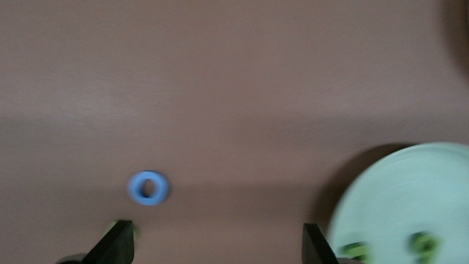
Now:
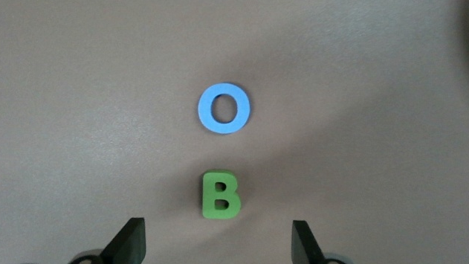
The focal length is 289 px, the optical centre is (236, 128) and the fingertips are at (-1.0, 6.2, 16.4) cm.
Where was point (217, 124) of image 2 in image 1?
[140, 198]
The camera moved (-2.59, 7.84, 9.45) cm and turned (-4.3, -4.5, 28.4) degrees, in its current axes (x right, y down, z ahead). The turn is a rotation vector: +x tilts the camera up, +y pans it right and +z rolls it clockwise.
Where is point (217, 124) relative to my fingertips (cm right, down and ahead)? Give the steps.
In image 1: (140, 198)
Lens distortion: small
Without the rotation = (140, 198) rotated by (4.3, 4.5, -28.4) degrees = (203, 205)
Shift in y = 205 − 124 = 81 px
Pixels from centre = 205 − 128 = 77 px
Depth = (focal length × move down − pixels from centre × move ahead) ÷ shift = (289 × 7.84 − 77 × 9.45) ÷ 81 = (2265.76 − 727.65) ÷ 81 = 1538.11 ÷ 81 = 19.0 cm
Right of the camera = (x − centre x) × depth ÷ focal length = (217 − 236) × 19.0 ÷ 289 = -1.2 cm
Down from the camera = (y − centre y) × depth ÷ focal length = (124 − 128) × 19.0 ÷ 289 = -0.3 cm
Offset = (right, down, depth) − fingertips = (-1.2, -0.3, 19.0) − (-1.0, 6.2, 16.4) = (-0.2, -6.5, 2.6) cm
Between the fingers? no
